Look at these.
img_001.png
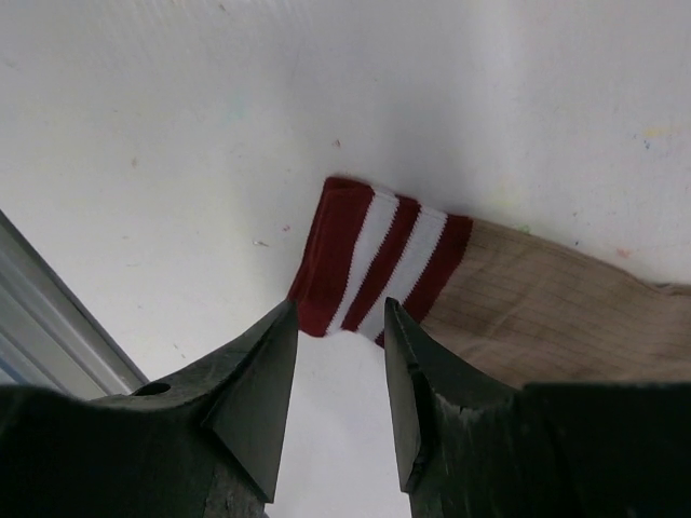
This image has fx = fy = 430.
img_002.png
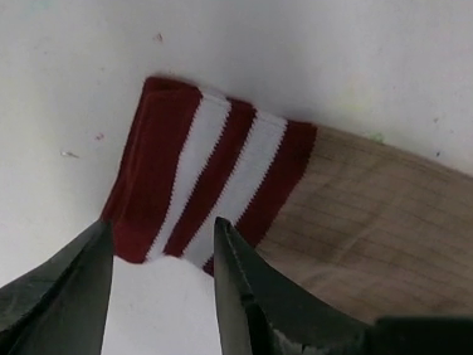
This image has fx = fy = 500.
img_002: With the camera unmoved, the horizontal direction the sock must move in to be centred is left.
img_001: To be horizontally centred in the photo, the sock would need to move left.
